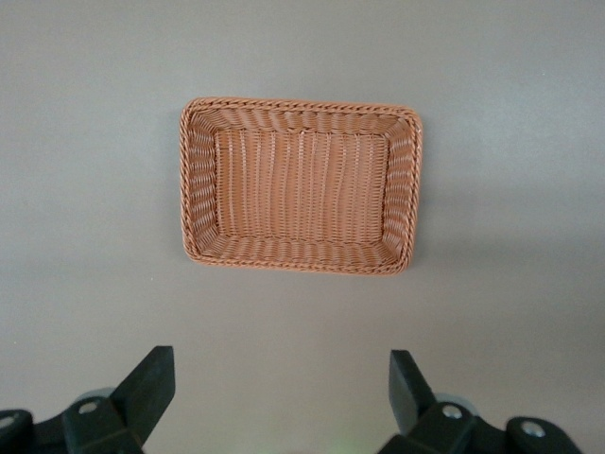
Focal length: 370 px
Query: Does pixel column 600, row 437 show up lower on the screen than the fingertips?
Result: Yes.
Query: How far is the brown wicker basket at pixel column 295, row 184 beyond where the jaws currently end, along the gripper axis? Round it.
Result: 0.43 metres more.
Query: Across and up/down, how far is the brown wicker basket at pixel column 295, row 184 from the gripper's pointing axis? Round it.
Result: It's 0.01 metres left and 0.10 metres up in the gripper's frame.
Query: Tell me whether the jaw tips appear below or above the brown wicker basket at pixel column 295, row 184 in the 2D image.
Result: In the 2D image, the jaw tips are below the brown wicker basket at pixel column 295, row 184.
